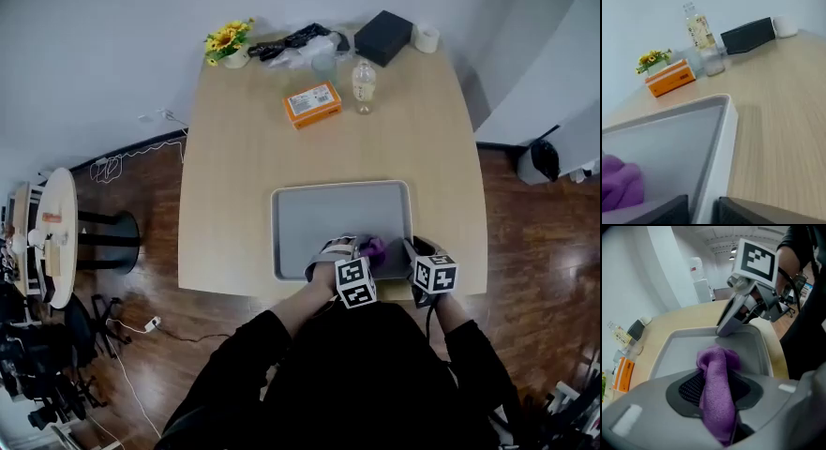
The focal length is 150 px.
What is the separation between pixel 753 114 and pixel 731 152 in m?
0.077

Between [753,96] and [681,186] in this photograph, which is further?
[753,96]

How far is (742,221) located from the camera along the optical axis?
0.229ft

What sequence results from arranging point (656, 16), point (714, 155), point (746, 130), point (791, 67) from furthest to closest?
1. point (656, 16)
2. point (791, 67)
3. point (746, 130)
4. point (714, 155)

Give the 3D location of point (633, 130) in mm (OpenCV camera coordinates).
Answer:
(-148, 33, 253)

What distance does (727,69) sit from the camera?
46.1 cm

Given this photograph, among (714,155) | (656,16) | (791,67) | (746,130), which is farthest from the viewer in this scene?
(656,16)

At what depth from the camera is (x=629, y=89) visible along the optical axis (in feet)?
3.694

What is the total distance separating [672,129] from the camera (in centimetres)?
20.4

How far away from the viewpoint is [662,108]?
1.266 feet

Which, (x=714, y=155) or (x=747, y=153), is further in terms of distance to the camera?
(x=747, y=153)

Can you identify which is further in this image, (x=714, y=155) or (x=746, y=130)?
(x=746, y=130)

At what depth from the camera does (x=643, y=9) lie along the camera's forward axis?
2.552 ft

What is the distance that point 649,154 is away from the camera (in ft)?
0.575

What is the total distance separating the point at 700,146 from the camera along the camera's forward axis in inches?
6.09

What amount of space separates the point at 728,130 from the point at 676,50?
87.8cm

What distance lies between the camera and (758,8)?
676 mm

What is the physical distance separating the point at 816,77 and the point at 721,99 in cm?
17.5

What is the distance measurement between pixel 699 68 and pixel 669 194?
523mm

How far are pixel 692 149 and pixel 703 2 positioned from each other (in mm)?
839

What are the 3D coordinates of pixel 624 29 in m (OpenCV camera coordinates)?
(-0.597, -0.573, 0.865)

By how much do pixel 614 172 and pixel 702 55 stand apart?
0.388m

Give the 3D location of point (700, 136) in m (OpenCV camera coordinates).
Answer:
(-0.016, 0.028, 0.168)
